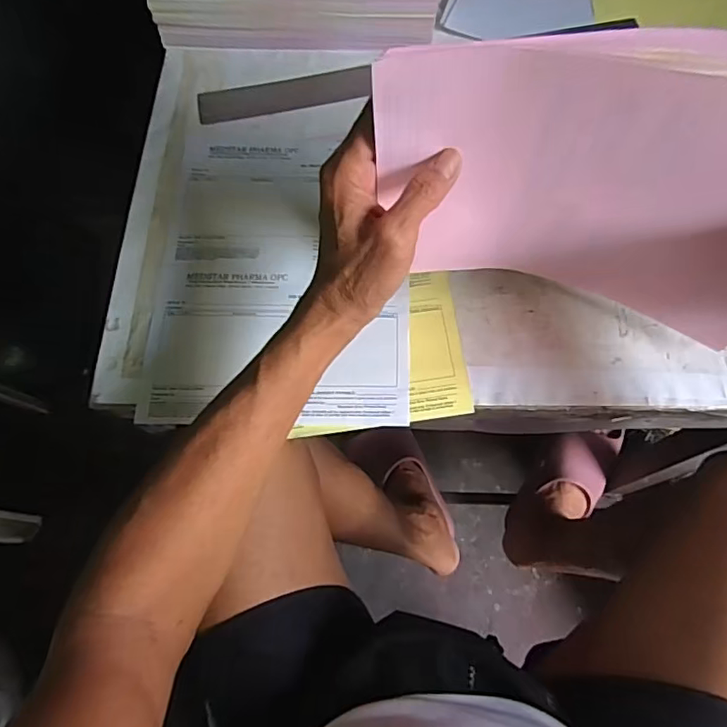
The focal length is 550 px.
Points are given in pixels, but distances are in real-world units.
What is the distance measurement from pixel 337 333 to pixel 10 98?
4.184 feet

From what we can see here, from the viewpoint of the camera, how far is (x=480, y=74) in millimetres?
247

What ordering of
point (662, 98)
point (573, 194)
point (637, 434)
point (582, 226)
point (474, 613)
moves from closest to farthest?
point (662, 98) → point (573, 194) → point (582, 226) → point (637, 434) → point (474, 613)

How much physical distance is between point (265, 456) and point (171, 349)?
16.0cm

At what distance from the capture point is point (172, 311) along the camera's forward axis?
0.47m

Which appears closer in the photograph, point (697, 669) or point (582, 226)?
point (582, 226)

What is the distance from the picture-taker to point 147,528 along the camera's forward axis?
324 mm

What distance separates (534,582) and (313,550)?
740 millimetres

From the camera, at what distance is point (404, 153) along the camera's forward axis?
0.984ft

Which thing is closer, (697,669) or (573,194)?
(573,194)

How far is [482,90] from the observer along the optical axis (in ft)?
0.84

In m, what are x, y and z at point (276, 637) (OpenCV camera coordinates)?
(-0.074, 0.238, 0.498)

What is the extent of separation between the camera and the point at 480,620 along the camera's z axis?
1.08 metres

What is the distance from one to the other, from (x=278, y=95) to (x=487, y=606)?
0.98 m

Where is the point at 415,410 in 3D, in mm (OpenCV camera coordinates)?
(42, 36, 432)

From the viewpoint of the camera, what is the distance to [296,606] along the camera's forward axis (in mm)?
503

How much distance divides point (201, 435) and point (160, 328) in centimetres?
16.4

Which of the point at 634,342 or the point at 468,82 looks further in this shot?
the point at 634,342

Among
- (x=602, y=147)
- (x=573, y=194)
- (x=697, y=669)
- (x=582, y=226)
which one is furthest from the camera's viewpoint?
(x=697, y=669)

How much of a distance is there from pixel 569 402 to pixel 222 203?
0.35 meters

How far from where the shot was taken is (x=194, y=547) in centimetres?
32.5

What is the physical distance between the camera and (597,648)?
0.51 meters

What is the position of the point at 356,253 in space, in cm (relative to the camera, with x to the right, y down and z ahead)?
(-0.3, -6.2, 30.3)
